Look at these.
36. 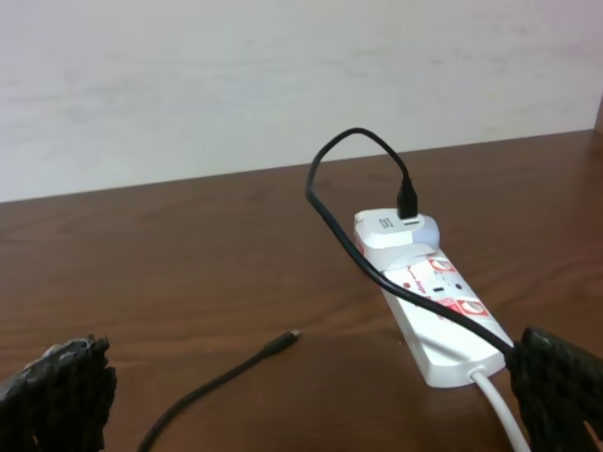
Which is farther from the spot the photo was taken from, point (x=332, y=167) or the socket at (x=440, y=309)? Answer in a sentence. Comparing point (x=332, y=167) with the socket at (x=440, y=309), the object at greater depth is point (x=332, y=167).
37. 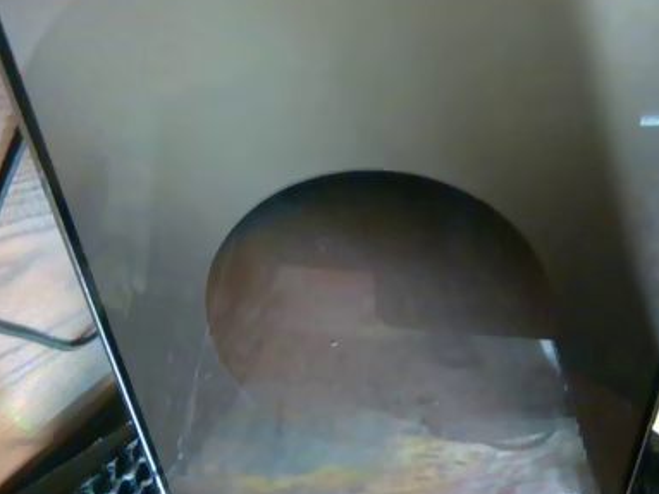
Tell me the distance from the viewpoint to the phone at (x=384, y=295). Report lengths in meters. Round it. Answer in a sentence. Judging by eye, the phone at (x=384, y=295) is 0.08 m from the camera.
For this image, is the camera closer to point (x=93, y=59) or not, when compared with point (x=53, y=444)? yep
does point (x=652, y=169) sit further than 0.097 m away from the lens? nope
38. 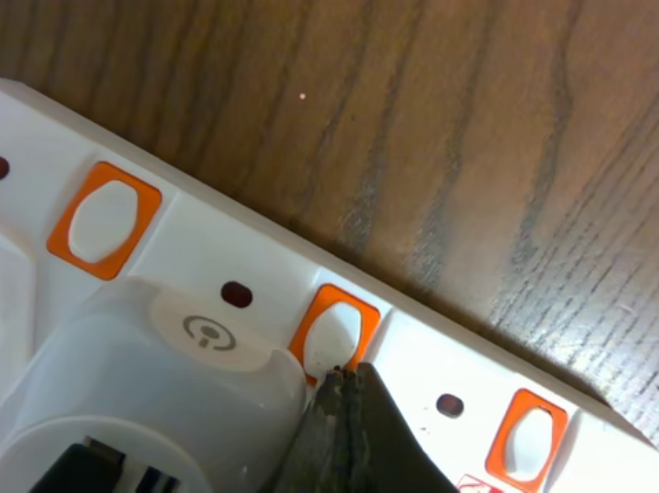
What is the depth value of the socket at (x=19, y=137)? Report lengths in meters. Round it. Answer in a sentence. Looking through the camera, the socket at (x=19, y=137) is about 0.09 m away.
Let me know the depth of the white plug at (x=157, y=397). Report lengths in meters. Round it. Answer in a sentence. Judging by eye, the white plug at (x=157, y=397) is 0.07 m from the camera.
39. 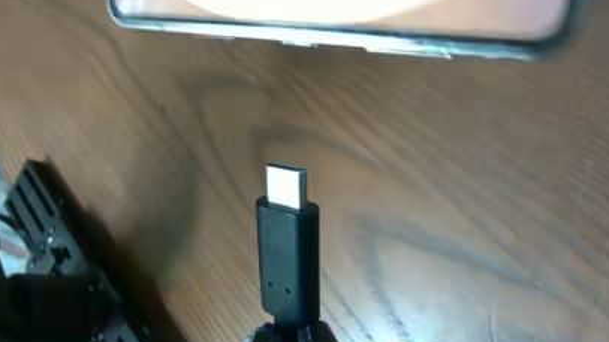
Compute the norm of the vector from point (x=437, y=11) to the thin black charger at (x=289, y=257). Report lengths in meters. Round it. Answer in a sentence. The direct distance between point (x=437, y=11) and the thin black charger at (x=289, y=257) works out to 0.05 m.
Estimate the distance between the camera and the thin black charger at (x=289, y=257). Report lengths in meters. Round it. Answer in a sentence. The camera is separated from the thin black charger at (x=289, y=257) by 0.09 m.
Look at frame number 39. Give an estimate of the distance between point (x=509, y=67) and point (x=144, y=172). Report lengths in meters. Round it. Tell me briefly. The Euclidean distance from point (x=509, y=67) to point (x=144, y=172) measures 0.30 m.
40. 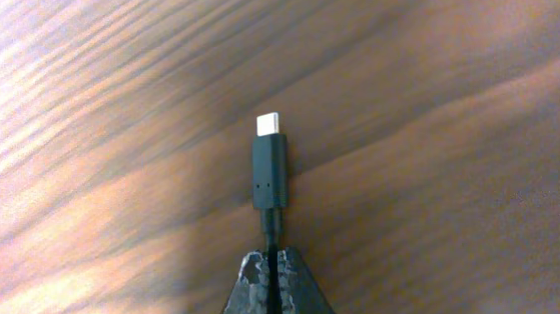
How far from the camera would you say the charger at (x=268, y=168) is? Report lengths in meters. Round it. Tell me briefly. The charger at (x=268, y=168) sits 0.10 m from the camera.
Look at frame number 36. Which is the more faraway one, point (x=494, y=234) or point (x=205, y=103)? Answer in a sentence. Between point (x=494, y=234) and point (x=205, y=103), the greater distance from the camera belongs to point (x=205, y=103).
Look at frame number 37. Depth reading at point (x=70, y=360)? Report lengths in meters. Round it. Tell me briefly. The depth of point (x=70, y=360) is 0.41 m.
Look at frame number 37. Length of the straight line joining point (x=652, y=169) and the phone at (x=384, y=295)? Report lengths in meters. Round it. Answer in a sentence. The estimated distance from the phone at (x=384, y=295) to point (x=652, y=169) is 0.04 m.
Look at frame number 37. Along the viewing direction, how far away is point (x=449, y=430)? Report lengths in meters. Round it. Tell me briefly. The depth of point (x=449, y=430) is 0.09 m.
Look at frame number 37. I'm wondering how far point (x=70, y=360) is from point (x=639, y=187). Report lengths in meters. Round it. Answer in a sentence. The actual distance between point (x=639, y=187) and point (x=70, y=360) is close to 0.41 m.
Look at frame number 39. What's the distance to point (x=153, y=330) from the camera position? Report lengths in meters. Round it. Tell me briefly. The depth of point (x=153, y=330) is 0.37 m.
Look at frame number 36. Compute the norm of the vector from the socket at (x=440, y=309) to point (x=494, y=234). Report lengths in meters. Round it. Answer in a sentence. As the crow flies, the socket at (x=440, y=309) to point (x=494, y=234) is 0.17 m.
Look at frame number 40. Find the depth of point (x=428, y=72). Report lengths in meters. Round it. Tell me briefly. Point (x=428, y=72) has a depth from the camera of 0.10 m.
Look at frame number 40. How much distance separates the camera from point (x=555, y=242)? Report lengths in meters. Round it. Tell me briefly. The distance from the camera to point (x=555, y=242) is 0.09 m.
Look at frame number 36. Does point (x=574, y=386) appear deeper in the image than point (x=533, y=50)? nope
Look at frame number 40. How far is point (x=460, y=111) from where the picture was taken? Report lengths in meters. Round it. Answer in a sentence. Relative to the camera, point (x=460, y=111) sits at a depth of 0.10 m.
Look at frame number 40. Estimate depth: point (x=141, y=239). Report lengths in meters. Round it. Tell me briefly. Measured from the camera, point (x=141, y=239) is 0.11 m away.
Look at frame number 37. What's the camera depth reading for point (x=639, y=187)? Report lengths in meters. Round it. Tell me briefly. Point (x=639, y=187) has a depth from the camera of 0.07 m.
